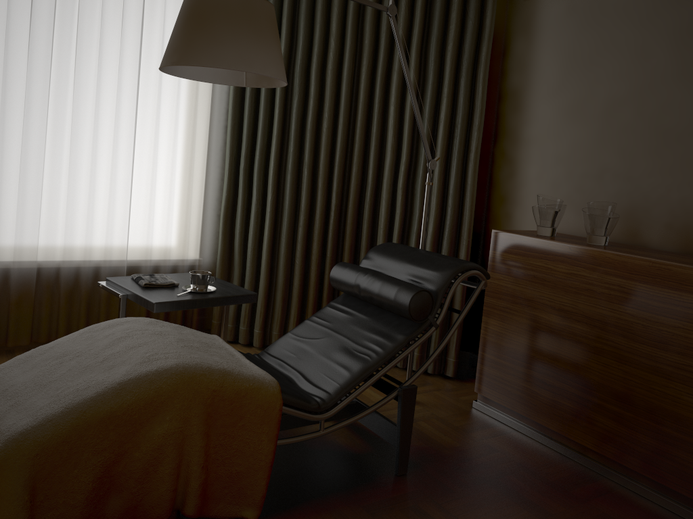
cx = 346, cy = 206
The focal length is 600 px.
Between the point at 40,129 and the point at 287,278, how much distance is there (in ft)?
5.07

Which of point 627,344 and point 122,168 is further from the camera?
point 122,168

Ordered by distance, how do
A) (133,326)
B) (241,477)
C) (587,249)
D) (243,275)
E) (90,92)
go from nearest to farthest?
(241,477) < (133,326) < (587,249) < (90,92) < (243,275)

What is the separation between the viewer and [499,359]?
2.84 m

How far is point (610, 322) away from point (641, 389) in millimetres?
268

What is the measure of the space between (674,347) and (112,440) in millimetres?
1909

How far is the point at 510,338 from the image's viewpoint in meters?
2.79

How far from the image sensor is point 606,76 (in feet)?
9.58

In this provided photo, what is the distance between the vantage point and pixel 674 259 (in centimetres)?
228

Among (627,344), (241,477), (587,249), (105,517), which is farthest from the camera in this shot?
(587,249)

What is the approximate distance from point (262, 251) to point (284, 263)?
0.19 metres

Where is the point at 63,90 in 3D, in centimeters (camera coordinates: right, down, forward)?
(-149, -60, 314)

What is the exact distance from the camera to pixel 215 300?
2596 mm

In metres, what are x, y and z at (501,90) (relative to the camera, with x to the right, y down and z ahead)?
(0.90, -0.67, 3.47)

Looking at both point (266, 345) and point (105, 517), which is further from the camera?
point (266, 345)

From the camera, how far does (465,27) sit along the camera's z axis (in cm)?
333

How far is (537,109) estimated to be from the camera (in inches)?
128

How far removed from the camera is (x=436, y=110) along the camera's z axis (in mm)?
3417

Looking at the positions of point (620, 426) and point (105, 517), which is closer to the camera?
point (105, 517)

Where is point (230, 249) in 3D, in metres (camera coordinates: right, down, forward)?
(-0.71, 0.27, 3.66)

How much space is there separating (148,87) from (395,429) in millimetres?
2304

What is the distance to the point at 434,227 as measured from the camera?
3.35 meters

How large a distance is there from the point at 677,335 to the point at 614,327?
0.24 metres
